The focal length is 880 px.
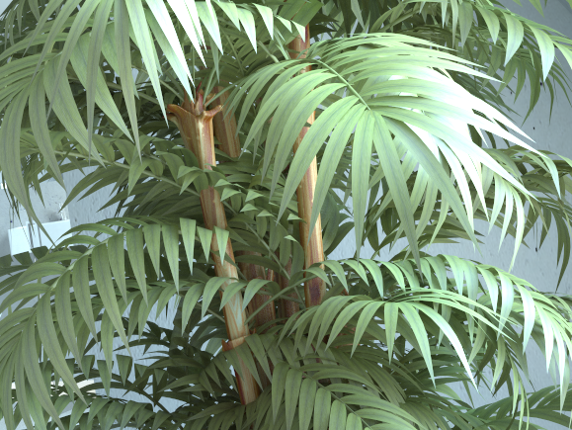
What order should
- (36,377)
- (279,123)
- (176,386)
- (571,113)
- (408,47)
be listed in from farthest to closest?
(571,113)
(176,386)
(36,377)
(408,47)
(279,123)

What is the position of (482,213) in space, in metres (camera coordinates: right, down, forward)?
(0.22, 0.00, 0.99)

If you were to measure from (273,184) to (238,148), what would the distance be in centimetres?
46

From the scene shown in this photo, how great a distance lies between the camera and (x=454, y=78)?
3.28 feet

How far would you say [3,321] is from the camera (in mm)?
800

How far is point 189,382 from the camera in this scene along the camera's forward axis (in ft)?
3.14

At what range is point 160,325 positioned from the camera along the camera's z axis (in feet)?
6.68

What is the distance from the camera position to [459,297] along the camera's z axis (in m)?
0.77

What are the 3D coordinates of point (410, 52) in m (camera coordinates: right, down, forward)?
(0.08, -0.11, 0.60)

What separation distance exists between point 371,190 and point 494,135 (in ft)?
3.02

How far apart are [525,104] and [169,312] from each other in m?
0.96

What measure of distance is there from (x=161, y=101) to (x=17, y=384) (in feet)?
1.19

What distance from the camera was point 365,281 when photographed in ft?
2.73

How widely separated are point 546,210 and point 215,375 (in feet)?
1.57

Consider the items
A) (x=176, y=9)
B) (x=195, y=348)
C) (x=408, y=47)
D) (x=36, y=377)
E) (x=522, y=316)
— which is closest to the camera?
(x=176, y=9)

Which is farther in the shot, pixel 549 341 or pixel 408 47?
pixel 549 341

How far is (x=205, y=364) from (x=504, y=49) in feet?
1.69

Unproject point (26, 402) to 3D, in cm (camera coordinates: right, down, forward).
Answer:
(-22, 16, 74)

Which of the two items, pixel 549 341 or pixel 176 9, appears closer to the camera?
pixel 176 9

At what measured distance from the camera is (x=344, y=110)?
0.55m

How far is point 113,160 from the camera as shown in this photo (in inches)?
34.1

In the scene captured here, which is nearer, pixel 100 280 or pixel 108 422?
pixel 100 280

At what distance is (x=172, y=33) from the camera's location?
518 millimetres
